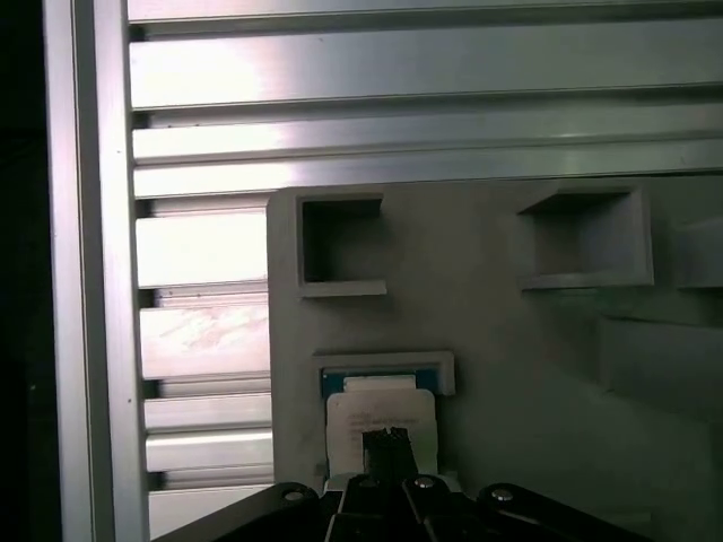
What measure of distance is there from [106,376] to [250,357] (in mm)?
63

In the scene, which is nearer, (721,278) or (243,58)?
(721,278)

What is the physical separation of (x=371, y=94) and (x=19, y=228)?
1.15 m

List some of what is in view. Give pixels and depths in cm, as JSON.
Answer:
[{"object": "grey moulded fixture block", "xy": [508, 361], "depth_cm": 19.2}, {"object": "silver square cpu", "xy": [379, 408], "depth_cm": 17.4}]

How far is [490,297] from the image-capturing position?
0.19 metres

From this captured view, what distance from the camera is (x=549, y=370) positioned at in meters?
0.19

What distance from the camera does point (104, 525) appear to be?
19.2cm

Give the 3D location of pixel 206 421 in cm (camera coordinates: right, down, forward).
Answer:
(-6.7, 6.4, 19.5)

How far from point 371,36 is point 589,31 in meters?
0.10

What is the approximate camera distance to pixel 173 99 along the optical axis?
0.654 ft

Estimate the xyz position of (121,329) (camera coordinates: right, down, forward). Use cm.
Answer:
(-10.4, 2.3, 19.5)

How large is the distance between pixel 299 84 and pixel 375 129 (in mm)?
40

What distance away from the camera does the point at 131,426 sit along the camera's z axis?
193 millimetres

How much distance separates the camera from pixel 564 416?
0.19 metres

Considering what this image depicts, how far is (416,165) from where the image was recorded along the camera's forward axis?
201mm

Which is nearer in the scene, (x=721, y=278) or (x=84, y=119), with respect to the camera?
(x=721, y=278)

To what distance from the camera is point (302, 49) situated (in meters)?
0.20
